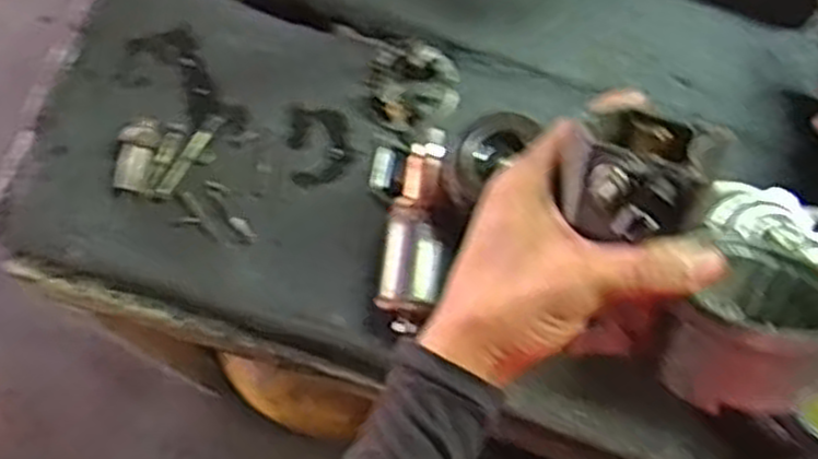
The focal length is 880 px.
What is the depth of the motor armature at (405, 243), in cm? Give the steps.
Edges: (410, 144), (417, 329)
True size ~ 14.7 cm
Size in pixels = sqrt((417 - 410)**2 + (329 - 144)**2) = 185 px
Depth = focal length * true size / size in pixels = 880 * 14.7 / 185 = 69.9 cm
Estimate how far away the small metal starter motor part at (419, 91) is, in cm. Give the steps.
Edges: (366, 82), (460, 82)
True size ~ 7.9 cm
Size in pixels = 460 - 366 = 94 px
Depth = focal length * true size / size in pixels = 880 * 7.9 / 94 = 74.0 cm
